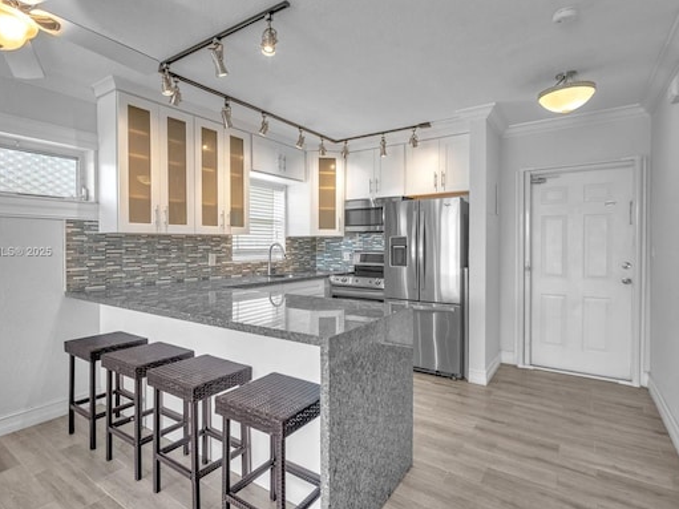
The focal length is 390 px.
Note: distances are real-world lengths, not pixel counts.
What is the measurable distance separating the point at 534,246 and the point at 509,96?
1.56 m

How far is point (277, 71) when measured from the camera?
2.61 m

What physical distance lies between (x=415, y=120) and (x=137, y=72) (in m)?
2.38

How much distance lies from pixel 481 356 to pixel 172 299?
2.67 m

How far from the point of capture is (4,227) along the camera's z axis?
235 cm

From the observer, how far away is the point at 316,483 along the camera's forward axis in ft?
5.60

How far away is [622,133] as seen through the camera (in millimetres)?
3641

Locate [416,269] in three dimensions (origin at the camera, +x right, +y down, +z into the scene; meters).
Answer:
(0.72, 0.14, 3.81)

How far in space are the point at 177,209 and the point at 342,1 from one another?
6.43ft

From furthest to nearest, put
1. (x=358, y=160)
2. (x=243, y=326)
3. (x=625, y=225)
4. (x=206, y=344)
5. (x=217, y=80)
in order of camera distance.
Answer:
(x=358, y=160) > (x=625, y=225) > (x=217, y=80) > (x=206, y=344) > (x=243, y=326)

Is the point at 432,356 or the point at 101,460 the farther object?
the point at 432,356

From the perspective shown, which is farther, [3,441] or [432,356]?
[432,356]

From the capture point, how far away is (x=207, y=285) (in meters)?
3.23

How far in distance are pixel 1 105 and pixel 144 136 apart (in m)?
0.86

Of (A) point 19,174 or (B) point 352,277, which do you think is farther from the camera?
(B) point 352,277

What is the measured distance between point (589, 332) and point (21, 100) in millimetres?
4986

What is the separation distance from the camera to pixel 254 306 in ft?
6.62

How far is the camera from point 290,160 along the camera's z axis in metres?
4.27

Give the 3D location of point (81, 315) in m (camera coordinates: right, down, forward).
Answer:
(-1.94, 0.46, 2.78)

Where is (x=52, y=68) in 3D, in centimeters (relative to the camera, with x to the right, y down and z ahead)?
(-190, -123, 242)

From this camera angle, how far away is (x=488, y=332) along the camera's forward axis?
365 cm

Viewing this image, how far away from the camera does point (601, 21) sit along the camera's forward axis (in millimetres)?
2154

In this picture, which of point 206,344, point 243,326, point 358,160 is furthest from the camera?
point 358,160
